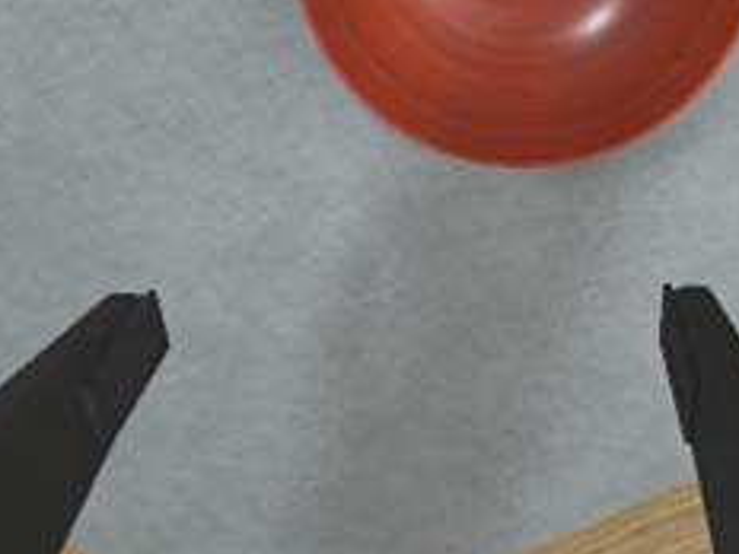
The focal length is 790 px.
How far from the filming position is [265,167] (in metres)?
0.447

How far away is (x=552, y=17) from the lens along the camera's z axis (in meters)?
0.374

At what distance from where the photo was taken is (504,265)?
469 millimetres

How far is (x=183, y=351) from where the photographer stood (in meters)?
0.526

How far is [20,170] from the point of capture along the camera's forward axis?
464mm

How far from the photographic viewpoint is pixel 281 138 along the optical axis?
17.18 inches

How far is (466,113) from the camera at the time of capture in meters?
0.373

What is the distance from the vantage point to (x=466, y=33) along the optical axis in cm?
38.0
